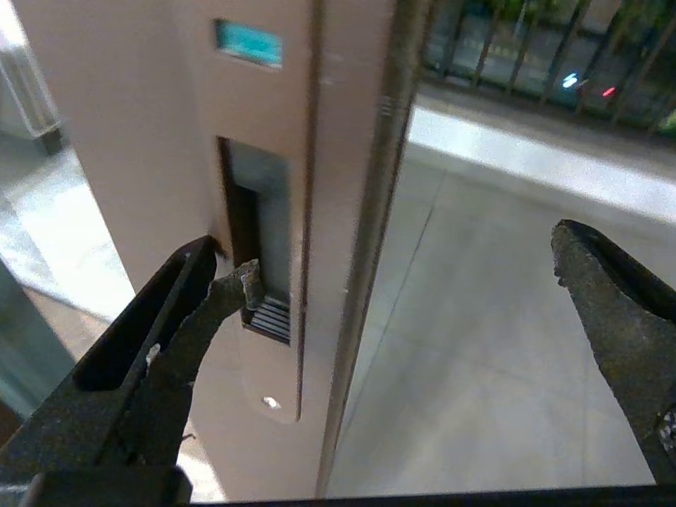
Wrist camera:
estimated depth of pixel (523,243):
1.54m
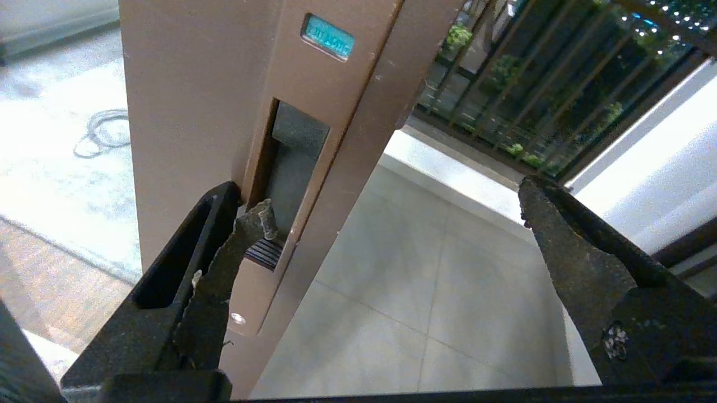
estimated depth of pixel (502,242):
1.75m
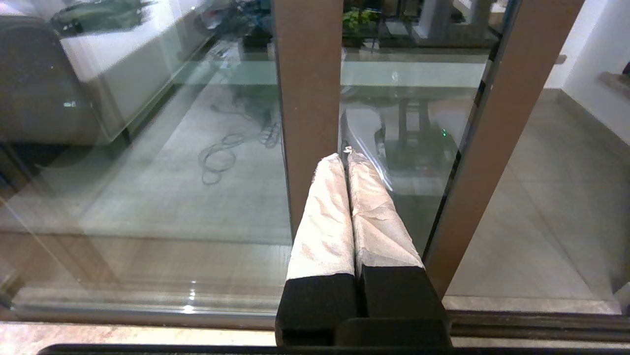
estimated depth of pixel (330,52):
0.38m
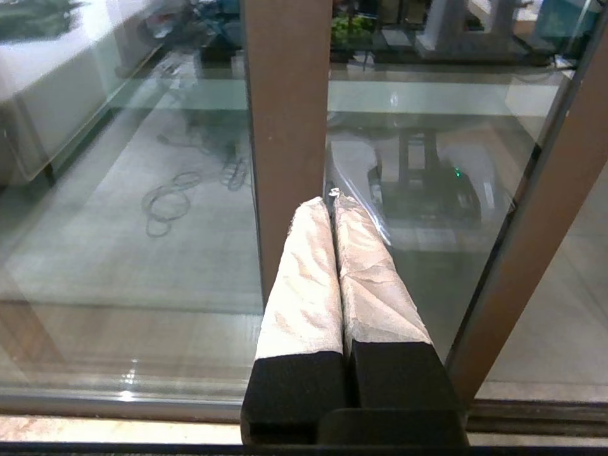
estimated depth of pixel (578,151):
0.50m
